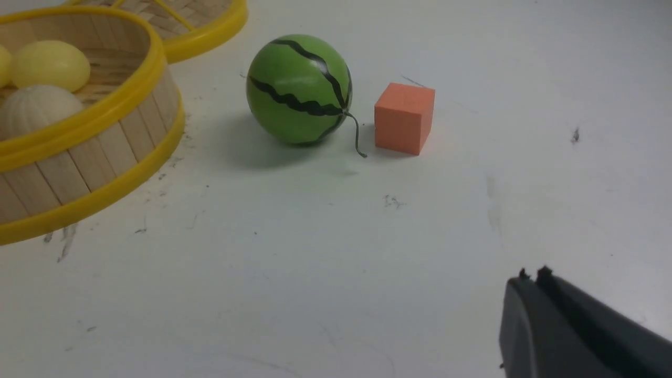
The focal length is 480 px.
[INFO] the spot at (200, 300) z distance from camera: 28 centimeters
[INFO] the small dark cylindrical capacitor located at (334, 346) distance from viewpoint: no small dark cylindrical capacitor visible
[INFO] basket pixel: (79, 157)
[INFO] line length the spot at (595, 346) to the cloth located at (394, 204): not visible
